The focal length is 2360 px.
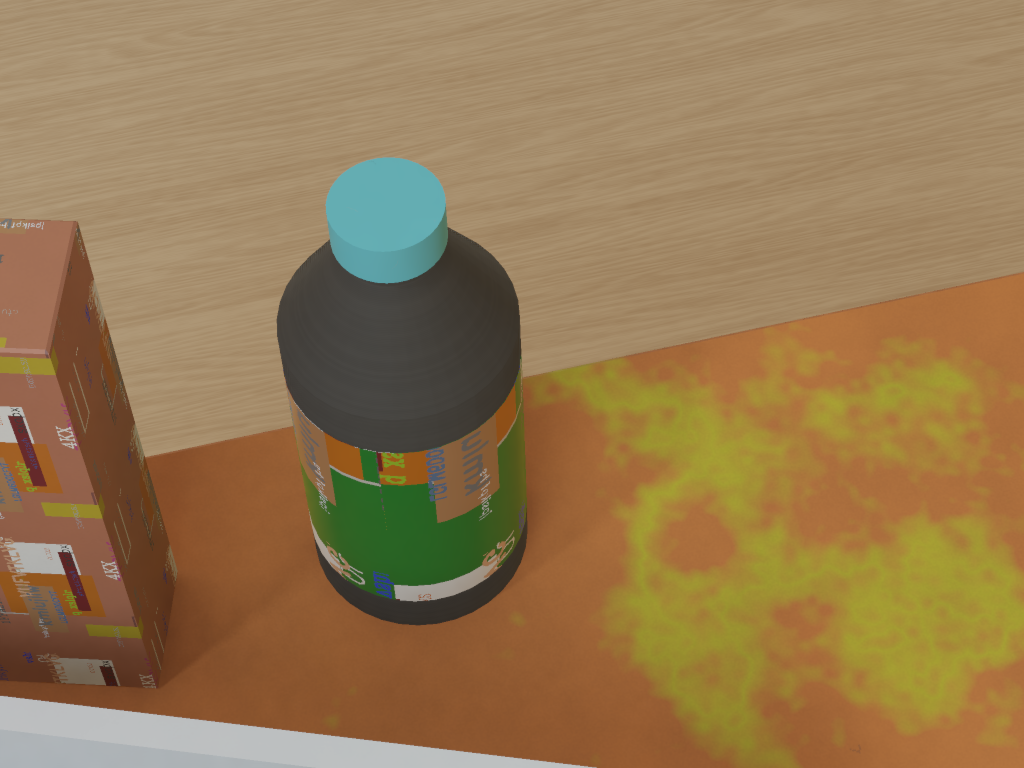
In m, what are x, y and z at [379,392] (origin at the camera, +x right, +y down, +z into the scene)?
(-0.034, 0.002, 0.608)

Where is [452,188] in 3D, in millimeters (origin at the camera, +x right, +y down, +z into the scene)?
(-41, -133, 1610)

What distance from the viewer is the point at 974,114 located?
163.6cm

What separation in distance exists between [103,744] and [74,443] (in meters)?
0.080

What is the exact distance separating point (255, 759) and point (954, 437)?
0.845 ft

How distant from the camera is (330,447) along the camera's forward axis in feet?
2.077

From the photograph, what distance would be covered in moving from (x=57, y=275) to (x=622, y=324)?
0.997m

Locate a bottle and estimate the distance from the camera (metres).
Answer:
(406,401), 0.609 metres

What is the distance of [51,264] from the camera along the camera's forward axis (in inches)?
22.21

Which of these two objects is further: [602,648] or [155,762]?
[602,648]

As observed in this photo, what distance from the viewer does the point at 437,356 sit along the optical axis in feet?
1.988

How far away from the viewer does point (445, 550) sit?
0.670 m

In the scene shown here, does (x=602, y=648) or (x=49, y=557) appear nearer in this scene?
(x=49, y=557)

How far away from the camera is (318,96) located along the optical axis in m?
1.659

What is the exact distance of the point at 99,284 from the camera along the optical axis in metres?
1.571

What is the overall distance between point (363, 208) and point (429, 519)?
105 millimetres

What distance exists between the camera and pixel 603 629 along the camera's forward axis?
70.1cm

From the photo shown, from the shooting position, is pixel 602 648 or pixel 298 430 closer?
pixel 298 430
